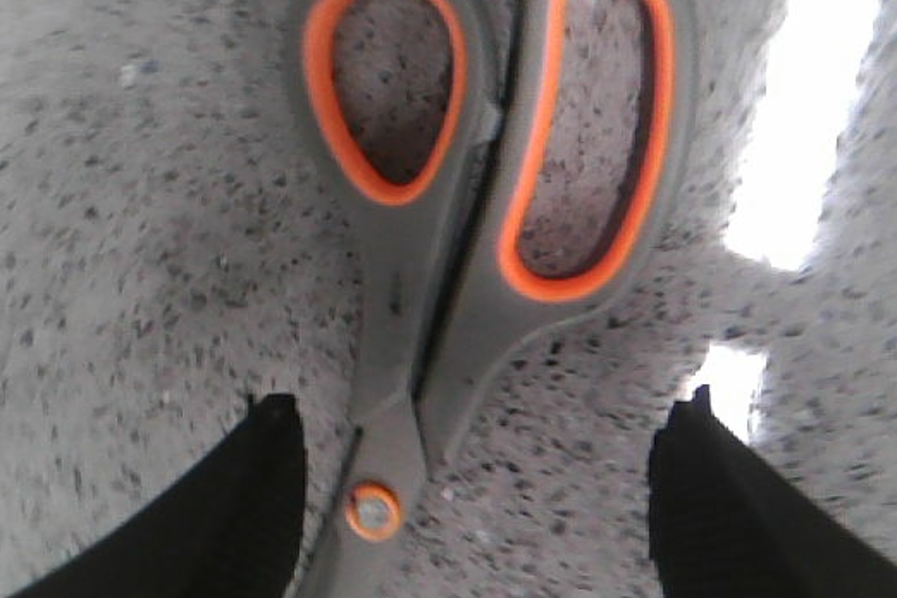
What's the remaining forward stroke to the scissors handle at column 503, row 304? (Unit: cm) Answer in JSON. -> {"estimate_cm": 4.9}
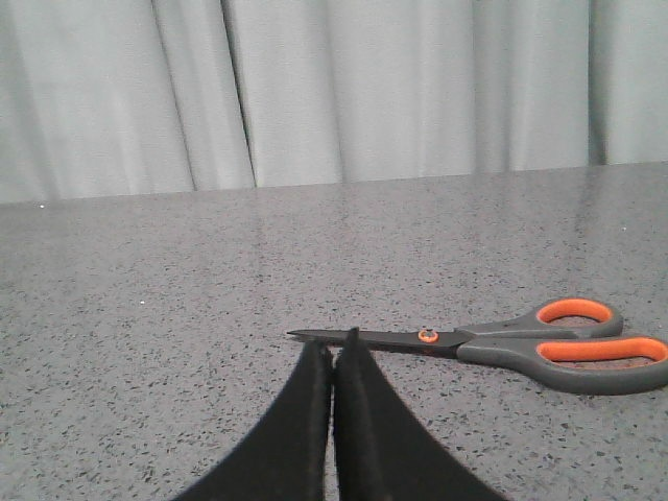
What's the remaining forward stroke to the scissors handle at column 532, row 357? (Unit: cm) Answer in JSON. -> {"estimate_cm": 12.1}
